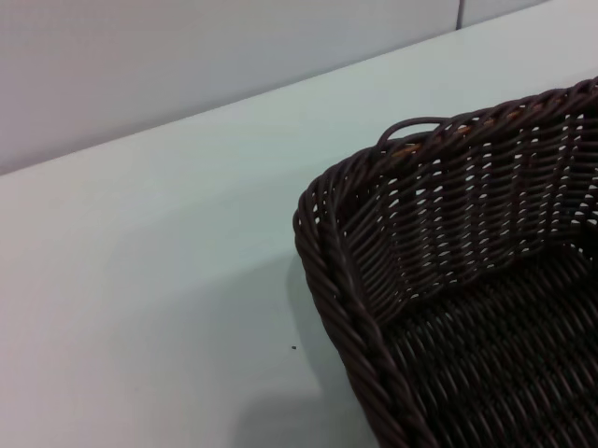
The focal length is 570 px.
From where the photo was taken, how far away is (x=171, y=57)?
17.22 inches

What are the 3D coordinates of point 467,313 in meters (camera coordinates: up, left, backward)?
(-0.056, -0.114, -0.372)

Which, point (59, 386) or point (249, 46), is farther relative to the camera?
point (249, 46)

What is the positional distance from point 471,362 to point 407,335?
4.1 cm

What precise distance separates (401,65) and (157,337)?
318 mm

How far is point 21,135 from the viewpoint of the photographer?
0.449m

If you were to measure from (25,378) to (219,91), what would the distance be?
0.264 metres

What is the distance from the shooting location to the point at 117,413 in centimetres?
34.7

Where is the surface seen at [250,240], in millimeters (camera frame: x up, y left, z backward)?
(-10, 31, -418)

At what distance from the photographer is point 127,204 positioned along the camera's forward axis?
0.450 meters

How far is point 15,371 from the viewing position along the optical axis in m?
0.370

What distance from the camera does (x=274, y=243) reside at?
41.4 cm

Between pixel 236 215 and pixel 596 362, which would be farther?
pixel 236 215

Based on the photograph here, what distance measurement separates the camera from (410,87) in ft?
1.628

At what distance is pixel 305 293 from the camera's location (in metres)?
0.389

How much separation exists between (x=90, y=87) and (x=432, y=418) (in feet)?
1.097

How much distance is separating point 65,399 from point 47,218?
0.512 ft

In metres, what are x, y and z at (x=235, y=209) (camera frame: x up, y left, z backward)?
(0.013, 0.044, -0.436)

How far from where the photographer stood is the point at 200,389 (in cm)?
35.2

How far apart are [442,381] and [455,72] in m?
0.281

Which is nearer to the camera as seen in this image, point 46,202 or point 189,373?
point 189,373
